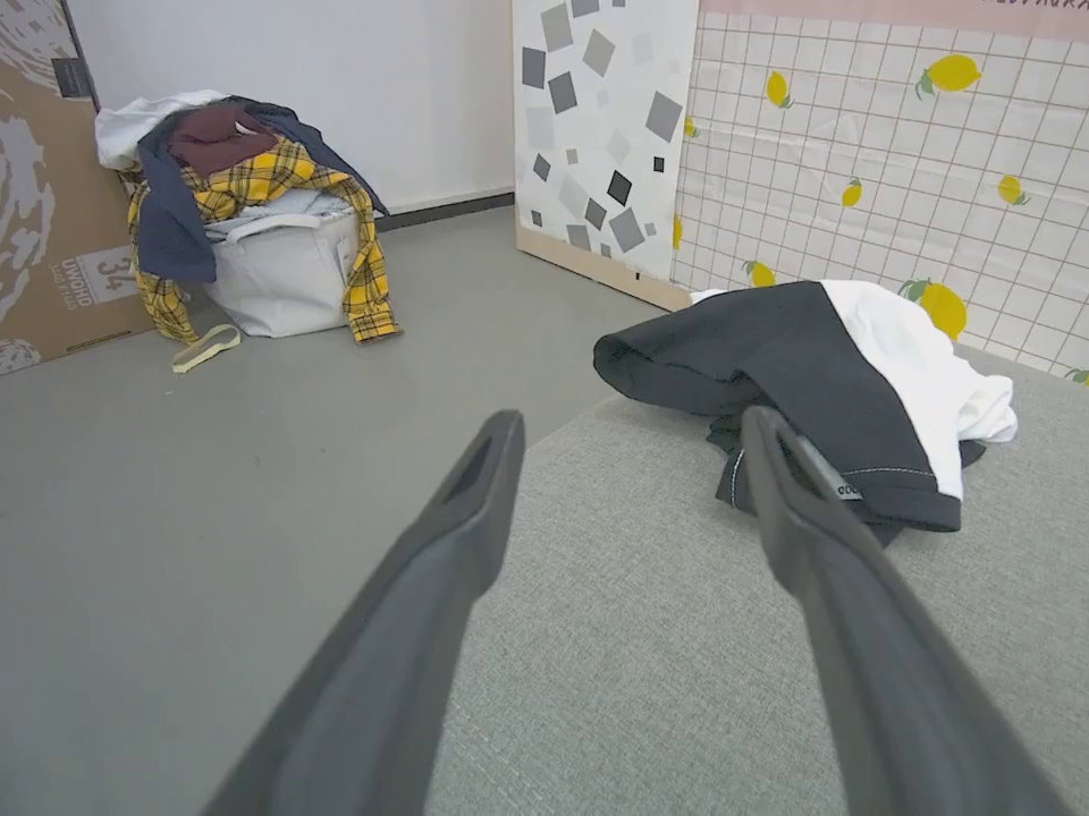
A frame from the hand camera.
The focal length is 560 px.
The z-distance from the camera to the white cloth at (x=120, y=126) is 35 in.
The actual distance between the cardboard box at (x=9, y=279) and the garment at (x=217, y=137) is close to 18 in.
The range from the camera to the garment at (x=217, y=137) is 37 in.
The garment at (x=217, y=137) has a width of 6 in.
